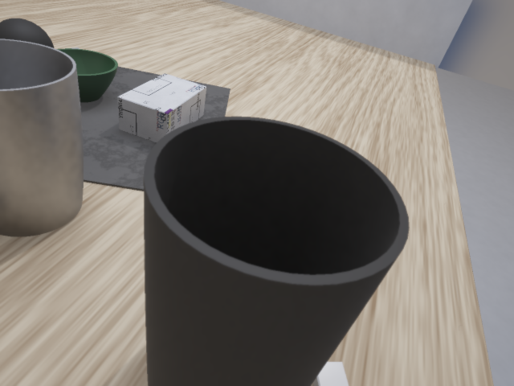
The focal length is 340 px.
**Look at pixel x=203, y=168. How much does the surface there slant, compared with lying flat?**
90°.

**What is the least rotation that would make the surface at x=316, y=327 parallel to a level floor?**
90°.

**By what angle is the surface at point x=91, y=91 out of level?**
60°.

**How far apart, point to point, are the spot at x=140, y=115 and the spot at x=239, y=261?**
32 cm.

